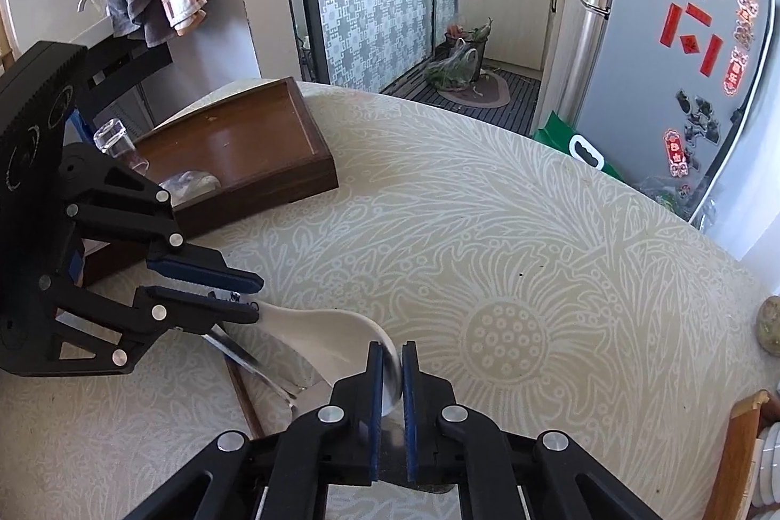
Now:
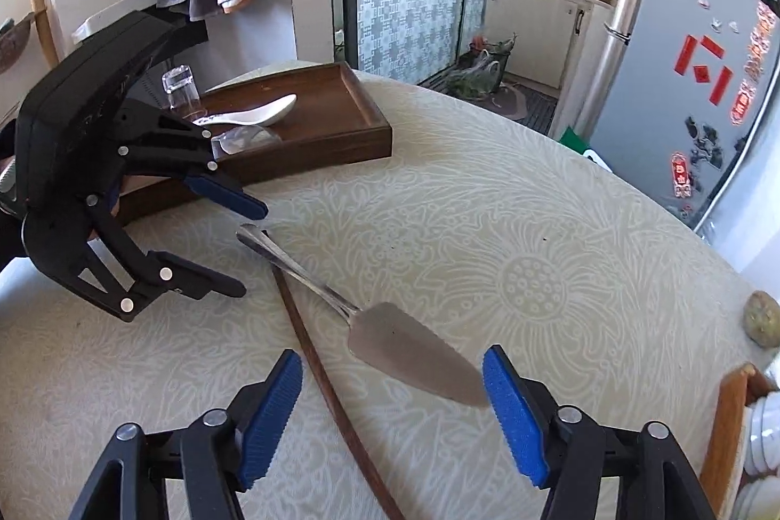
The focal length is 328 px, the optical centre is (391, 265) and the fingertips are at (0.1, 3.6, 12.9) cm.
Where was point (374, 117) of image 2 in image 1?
[317, 143]
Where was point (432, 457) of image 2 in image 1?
out of view
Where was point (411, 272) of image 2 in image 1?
[358, 338]
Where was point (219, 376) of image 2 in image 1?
[173, 460]
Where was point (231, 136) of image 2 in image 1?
[175, 183]
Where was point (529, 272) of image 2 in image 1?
[501, 322]
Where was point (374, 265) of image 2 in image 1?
[315, 333]
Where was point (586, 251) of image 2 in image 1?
[573, 282]
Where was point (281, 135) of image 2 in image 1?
[219, 178]
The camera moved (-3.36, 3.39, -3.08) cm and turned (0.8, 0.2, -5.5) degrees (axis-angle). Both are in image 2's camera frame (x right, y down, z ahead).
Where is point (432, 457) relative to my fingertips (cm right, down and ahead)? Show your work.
In image 1: out of view, so can't triangulate
Depth: about 13.3 cm
Right of the camera: about 1.9 cm
Down from the camera: about 9.0 cm
Offset = (right, down, depth) - fingertips = (1.9, 9.0, 13.3) - (0.1, 3.6, 12.9) = (1.8, 5.4, 0.4) cm
Would the fingertips close on that exact spot? no
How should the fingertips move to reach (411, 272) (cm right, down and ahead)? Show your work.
In image 1: (358, 338)
Lens distortion: small
Corrected for the turn = (358, 338) rotated by (-0.8, -0.2, 5.5) degrees = (350, 339)
Shift in y = 339 - 272 = 67 px
Pixels from centre = 339 - 265 = 74 px
Depth = (focal length * move down - pixels from centre * move ahead) / shift = (328 * 3.39 - 74 * (-3.08)) / 67 = (1111.92 - (-227.92)) / 67 = 1339.84 / 67 = 20.0 cm
Right of the camera = (x - centre x) * depth / focal length = (411 - 391) * 20.0 / 328 = 1.2 cm
Down from the camera = (y - centre y) * depth / focal length = (272 - 265) * 20.0 / 328 = 0.4 cm
Offset = (right, down, depth) - fingertips = (1.2, 0.4, 20.0) - (0.1, 3.6, 12.9) = (1.1, -3.2, 7.1) cm
Would the fingertips close on that exact spot? no
